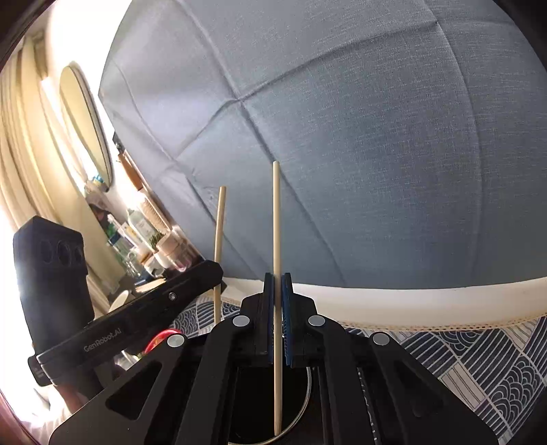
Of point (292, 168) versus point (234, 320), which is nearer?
point (234, 320)

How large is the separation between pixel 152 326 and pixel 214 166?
0.235m

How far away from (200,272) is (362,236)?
0.611 feet

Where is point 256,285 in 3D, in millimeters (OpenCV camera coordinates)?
(-35, 131, 461)

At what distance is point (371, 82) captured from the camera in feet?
0.404

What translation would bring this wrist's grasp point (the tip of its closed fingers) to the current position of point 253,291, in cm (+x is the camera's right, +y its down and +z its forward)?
(-4.3, 10.8, 33.1)

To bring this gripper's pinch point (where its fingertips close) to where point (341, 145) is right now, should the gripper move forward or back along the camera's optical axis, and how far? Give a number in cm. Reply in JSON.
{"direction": "forward", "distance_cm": 4.6}

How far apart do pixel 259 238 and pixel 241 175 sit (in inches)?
4.62

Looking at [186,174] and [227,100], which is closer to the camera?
[227,100]

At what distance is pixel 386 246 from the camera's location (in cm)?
22.5

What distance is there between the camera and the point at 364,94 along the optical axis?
0.437 ft

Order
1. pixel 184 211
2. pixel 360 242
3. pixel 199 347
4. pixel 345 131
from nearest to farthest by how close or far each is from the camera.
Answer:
pixel 199 347 → pixel 345 131 → pixel 360 242 → pixel 184 211

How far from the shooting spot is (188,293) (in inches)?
4.89

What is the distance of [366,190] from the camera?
192 millimetres

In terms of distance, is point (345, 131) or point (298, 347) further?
point (345, 131)

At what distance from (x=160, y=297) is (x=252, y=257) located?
0.302 metres

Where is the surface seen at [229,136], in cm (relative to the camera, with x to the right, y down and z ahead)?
(-5.1, -10.9, 23.1)

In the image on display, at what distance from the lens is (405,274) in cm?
23.6

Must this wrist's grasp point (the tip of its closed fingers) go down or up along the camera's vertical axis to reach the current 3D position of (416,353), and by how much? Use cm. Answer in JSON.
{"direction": "down", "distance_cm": 11.9}

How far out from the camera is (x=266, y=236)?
333 millimetres

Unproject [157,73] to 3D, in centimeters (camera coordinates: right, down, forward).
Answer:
(-16.8, -22.5, 21.0)

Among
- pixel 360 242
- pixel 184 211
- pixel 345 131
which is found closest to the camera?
pixel 345 131

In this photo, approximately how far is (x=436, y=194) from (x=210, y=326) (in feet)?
1.512

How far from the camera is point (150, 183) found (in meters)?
0.437

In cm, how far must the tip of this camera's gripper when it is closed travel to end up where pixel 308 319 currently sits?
5.2

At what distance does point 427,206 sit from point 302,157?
0.450 feet

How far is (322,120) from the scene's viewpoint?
16.8 centimetres
